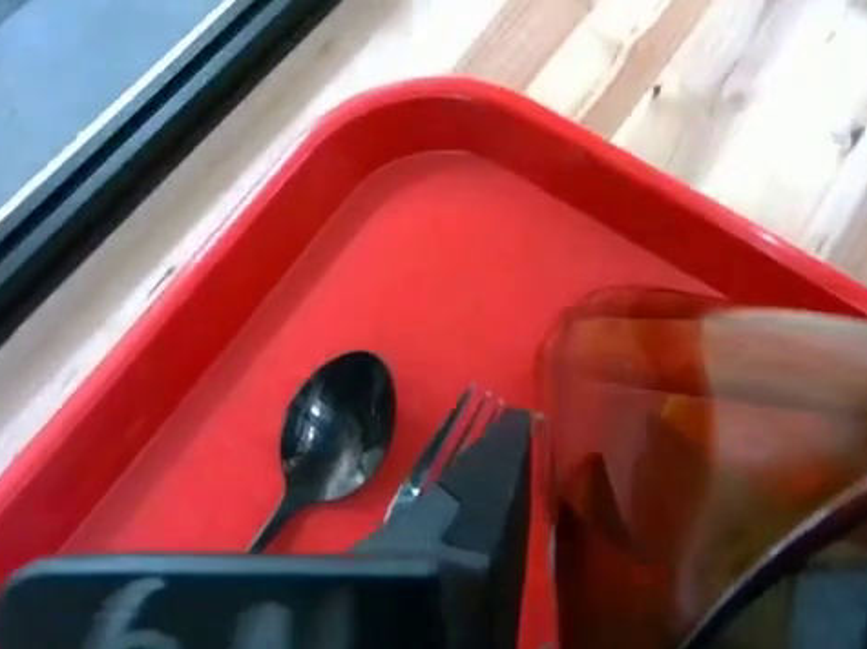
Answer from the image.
Operator: i want the glossy red plastic tray at (387, 237) where the fork at (448, 438) is. how far left/right, up/down and forward/back in camera terms? Use millimetres. No need to be exact. Count right and up and forward as positive. Format: JSON
Robot: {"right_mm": 27, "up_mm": -76, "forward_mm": -22}
Operator: Judging by the camera view, is the polished dark metal spoon at (336, 429) farther away than 50 mm from the gripper's fingertips, straight-line? Format: JSON
Robot: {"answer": true}
